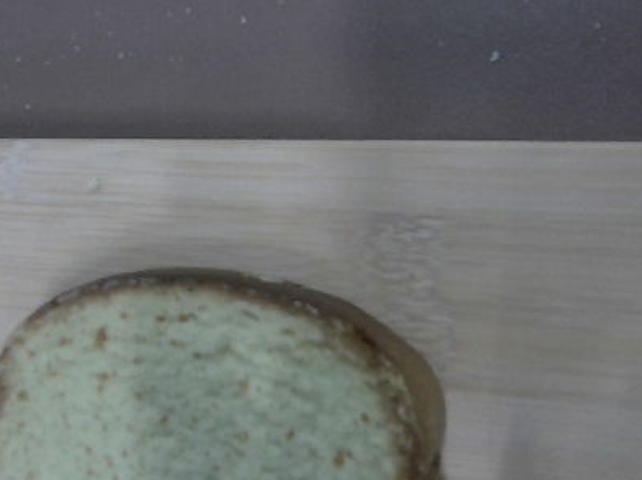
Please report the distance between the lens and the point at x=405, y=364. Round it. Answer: 15 cm
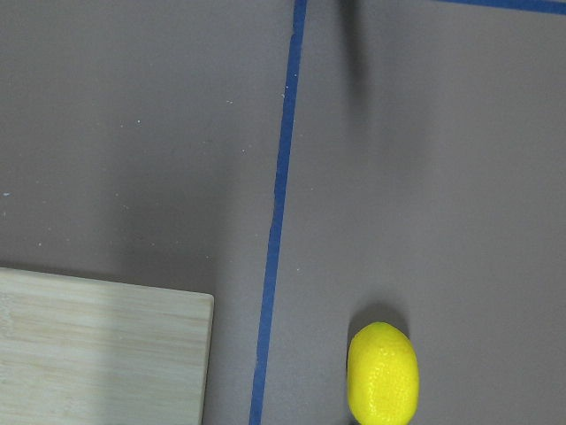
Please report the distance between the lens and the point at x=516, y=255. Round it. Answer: 34 cm
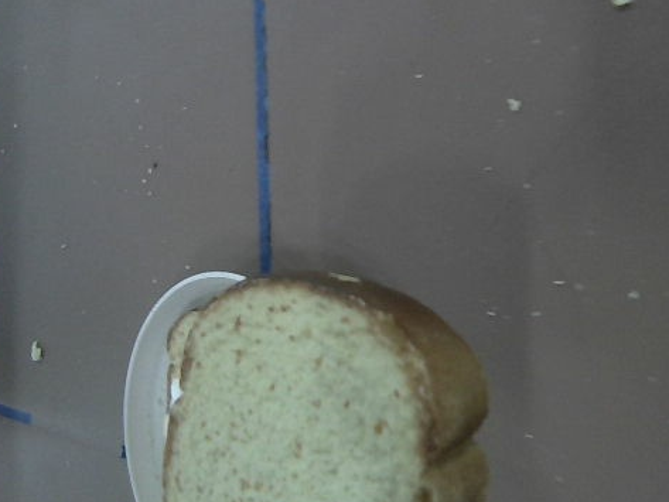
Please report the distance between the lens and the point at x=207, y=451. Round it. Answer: 16 cm
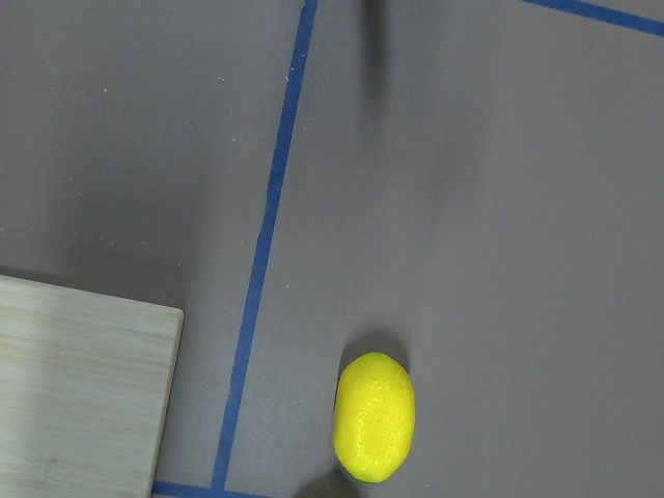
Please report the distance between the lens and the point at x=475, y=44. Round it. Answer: 34 cm
